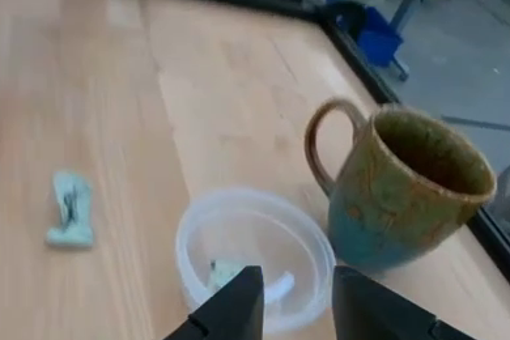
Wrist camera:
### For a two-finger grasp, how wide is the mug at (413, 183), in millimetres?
117

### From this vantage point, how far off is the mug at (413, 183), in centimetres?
26.5

